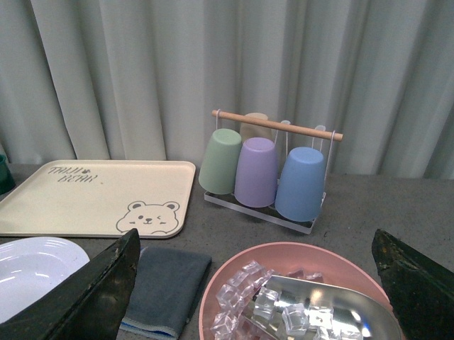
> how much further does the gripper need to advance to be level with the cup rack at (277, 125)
16.4 in
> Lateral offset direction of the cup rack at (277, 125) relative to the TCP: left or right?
right
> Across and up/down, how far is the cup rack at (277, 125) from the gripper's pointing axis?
right 3.2 in, down 4.5 in
